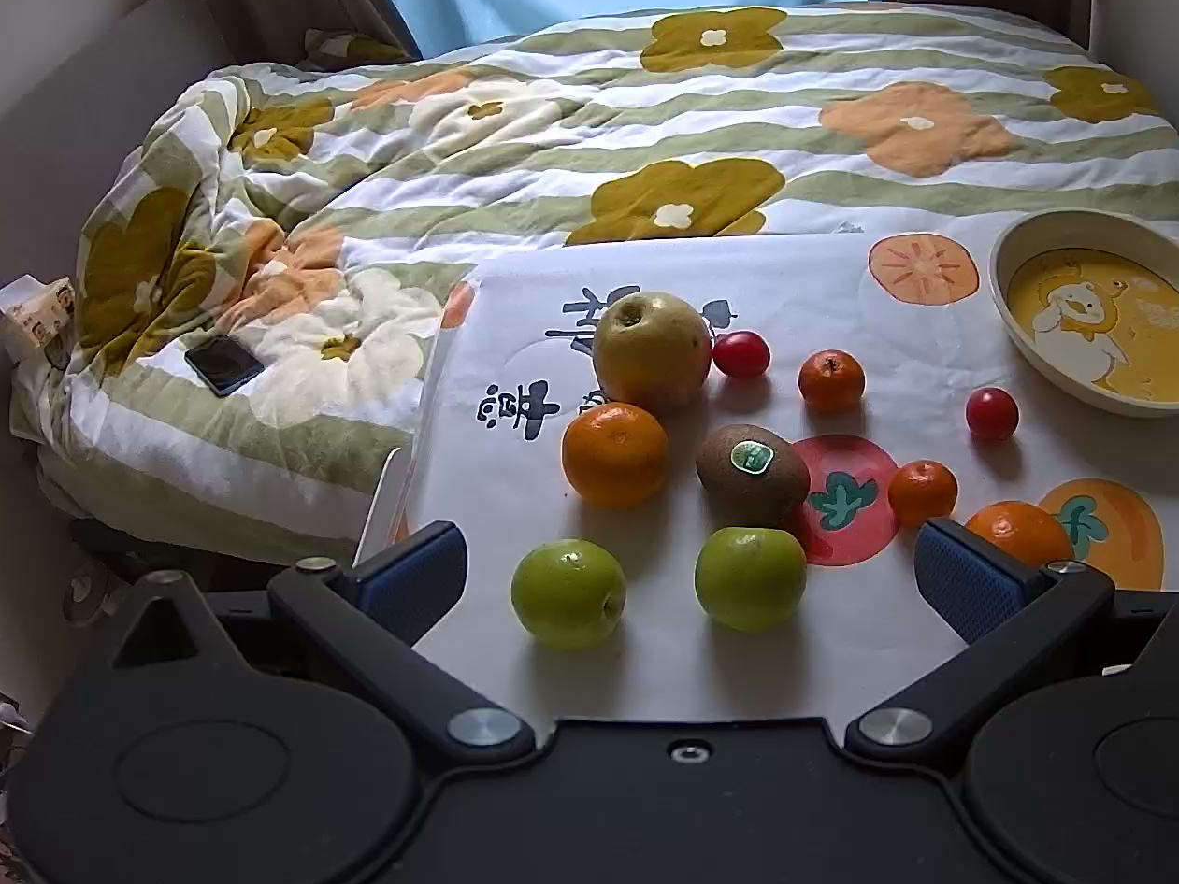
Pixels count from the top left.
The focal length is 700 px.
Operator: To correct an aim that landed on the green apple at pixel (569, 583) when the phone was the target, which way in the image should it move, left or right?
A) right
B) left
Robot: B
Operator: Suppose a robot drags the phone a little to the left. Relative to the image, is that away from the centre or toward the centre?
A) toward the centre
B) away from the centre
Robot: B
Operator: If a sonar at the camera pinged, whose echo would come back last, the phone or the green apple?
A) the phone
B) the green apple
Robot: A
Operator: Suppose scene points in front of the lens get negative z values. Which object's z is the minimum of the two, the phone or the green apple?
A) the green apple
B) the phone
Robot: B
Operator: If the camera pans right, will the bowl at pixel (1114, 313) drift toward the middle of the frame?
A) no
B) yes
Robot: B
